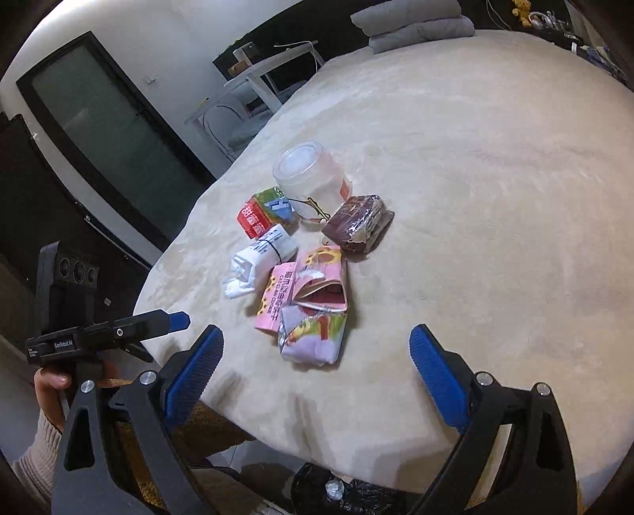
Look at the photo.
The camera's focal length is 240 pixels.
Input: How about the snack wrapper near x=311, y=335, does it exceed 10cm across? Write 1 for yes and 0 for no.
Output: 0
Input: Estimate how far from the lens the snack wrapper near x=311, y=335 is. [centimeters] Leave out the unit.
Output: 16.7
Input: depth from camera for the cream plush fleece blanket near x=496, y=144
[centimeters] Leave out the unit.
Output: 19.1
